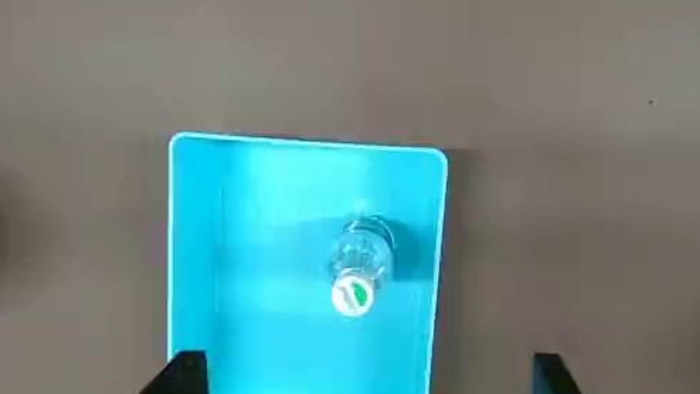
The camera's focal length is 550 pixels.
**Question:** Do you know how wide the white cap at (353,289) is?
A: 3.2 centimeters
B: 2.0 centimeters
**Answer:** A

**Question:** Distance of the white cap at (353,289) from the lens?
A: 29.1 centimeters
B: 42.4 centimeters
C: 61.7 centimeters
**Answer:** B

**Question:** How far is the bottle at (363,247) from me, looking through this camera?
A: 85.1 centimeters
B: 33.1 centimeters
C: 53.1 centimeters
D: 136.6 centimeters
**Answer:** C

